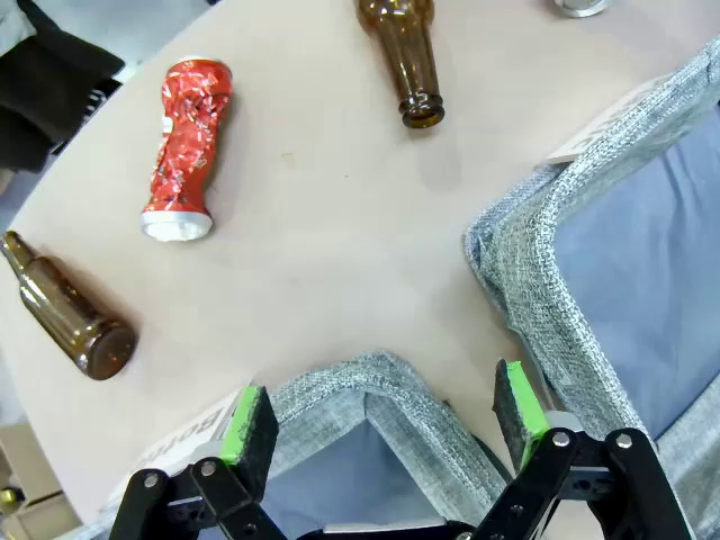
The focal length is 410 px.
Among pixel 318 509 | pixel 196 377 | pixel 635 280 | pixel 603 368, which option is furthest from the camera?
pixel 196 377

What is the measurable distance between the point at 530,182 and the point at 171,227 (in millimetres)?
229

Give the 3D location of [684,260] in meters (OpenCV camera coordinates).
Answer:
(0.218, -0.011, 0.214)

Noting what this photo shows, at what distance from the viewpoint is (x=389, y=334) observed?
9.75 inches

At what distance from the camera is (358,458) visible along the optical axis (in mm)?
240

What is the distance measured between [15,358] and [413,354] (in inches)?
15.42

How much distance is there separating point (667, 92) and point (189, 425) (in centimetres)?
33.1

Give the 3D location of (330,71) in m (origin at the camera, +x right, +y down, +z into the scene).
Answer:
(-0.023, -0.149, 0.272)

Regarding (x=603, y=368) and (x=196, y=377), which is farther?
(x=196, y=377)

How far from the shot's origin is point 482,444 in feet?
0.753

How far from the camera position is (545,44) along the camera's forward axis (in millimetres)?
248

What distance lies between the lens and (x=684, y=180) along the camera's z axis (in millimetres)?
218

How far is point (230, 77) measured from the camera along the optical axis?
0.834 feet

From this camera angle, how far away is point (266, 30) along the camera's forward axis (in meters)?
0.285

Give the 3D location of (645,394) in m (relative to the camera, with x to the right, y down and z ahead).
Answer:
(0.182, 0.076, 0.210)

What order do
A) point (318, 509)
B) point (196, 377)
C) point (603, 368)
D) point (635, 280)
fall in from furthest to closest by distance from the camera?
point (196, 377)
point (318, 509)
point (635, 280)
point (603, 368)

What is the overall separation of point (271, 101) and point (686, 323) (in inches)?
13.07

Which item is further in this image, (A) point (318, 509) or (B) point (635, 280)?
(A) point (318, 509)

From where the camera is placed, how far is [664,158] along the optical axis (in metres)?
0.221

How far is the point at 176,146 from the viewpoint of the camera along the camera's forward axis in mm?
244

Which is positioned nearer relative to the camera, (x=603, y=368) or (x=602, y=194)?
(x=603, y=368)

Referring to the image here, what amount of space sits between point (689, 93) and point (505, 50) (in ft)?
0.537

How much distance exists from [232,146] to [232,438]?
0.753 ft
